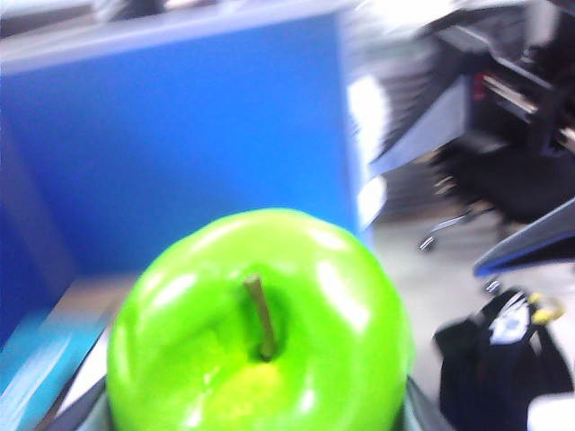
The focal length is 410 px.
**Question:** Give the 3D distance separating the green apple @ x=261, y=333 and the point at x=81, y=404. Measure in millimeters. Number only.
**Answer:** 38

**Question:** What's the camera depth reading for the green apple @ x=261, y=333? Measure in millimeters. Number only.
**Answer:** 87

**Question:** Estimate the camera's range to the point at x=88, y=180. Measure in millimeters. Number only.
**Answer:** 712

**Question:** Find the depth of the point at x=66, y=365. Measure in millimeters. Number only.
**Answer:** 596

**Question:** Relative to the camera, is the point at x=503, y=256 nearer than the point at x=81, y=404?
**Answer:** no

**Question:** Estimate the real-world distance between the point at x=361, y=356 and the point at x=144, y=355. Measure in millimeters. Number only.
**Answer:** 42

**Question:** The point at x=88, y=180 from the point at x=66, y=365, distance? Measure in millimeters. Number only.
**Answer:** 305

**Question:** How far back from the lens is the point at x=144, y=355? Measure in millimeters. Number only.
**Answer:** 80

